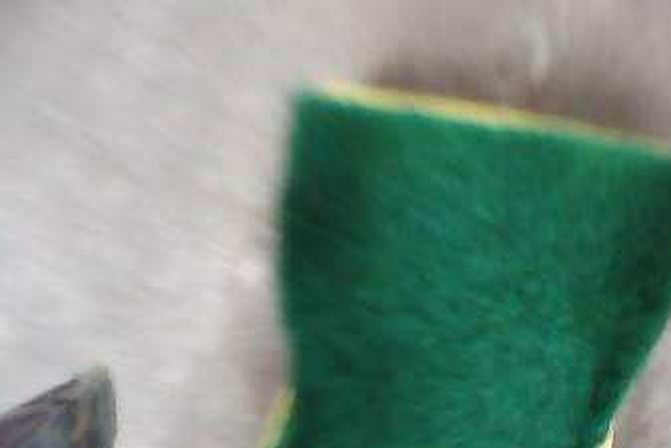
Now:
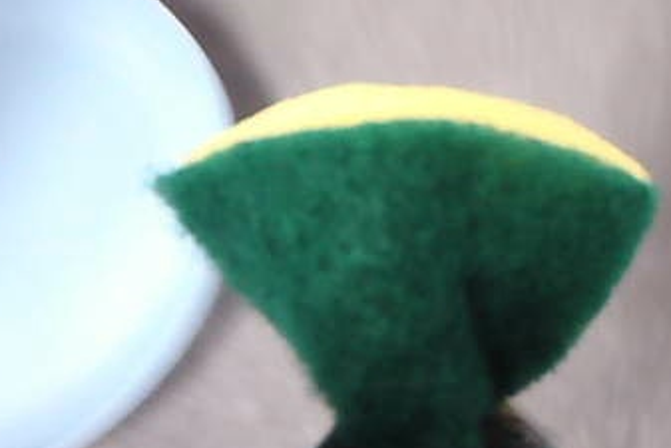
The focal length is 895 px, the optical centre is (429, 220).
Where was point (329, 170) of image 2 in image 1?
moved
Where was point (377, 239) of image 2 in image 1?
moved
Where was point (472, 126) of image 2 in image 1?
moved
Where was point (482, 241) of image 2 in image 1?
moved
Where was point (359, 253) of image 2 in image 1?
moved
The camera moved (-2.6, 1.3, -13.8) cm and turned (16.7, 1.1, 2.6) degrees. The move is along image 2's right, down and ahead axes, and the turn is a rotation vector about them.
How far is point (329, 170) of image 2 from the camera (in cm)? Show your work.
In image 1: it moved, so can't triangulate
Depth ≈ 9.4 cm
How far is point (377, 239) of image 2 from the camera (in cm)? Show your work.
In image 1: it moved, so can't triangulate
Depth ≈ 9.4 cm
